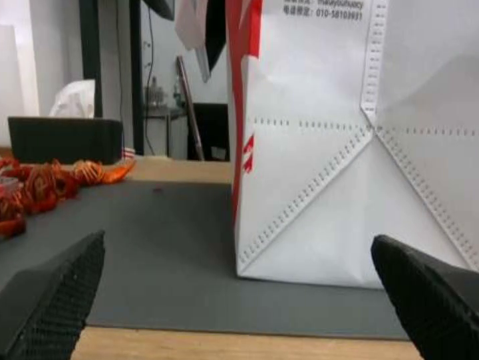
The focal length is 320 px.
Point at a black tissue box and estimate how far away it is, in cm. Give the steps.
Position in the image: (66, 139)
Edges: (10, 140), (122, 141)
Apparent span = sqrt((122 - 10)^2 + (141 - 140)^2) = 112 px
Actual span: about 25.1 cm
Distance = focal length * actual span / apparent span = 320 * 25.1 / 112 = 71.7 cm
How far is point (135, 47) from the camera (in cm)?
119.7
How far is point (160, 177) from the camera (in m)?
0.636
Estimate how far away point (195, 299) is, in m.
0.237
